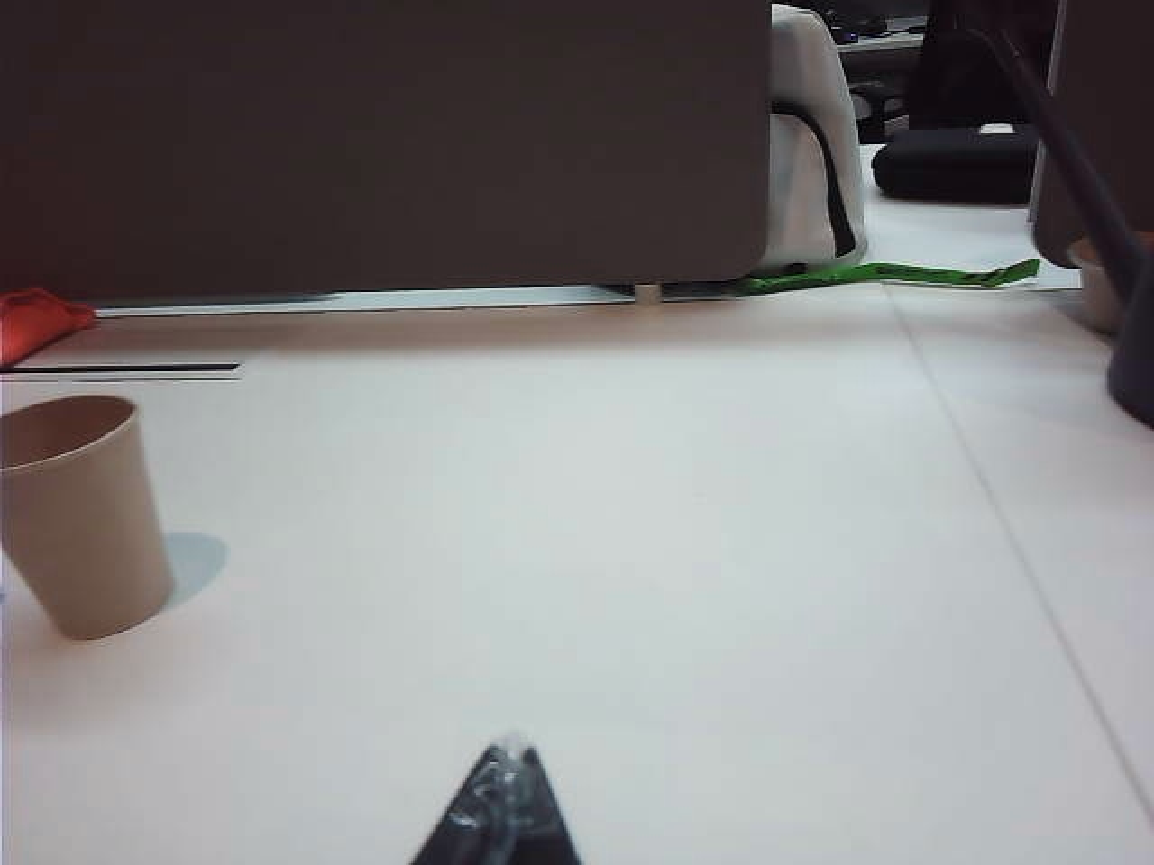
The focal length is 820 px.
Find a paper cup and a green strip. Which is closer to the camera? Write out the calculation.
Paper cup: pixel (78, 514), depth ≈ 34.2 cm
Green strip: pixel (884, 274), depth ≈ 70.9 cm
Depths: 34.2 < 70.9
Closer to the camera: paper cup
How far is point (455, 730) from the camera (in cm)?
30.6
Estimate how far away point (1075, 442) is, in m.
0.45
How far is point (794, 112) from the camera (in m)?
0.70
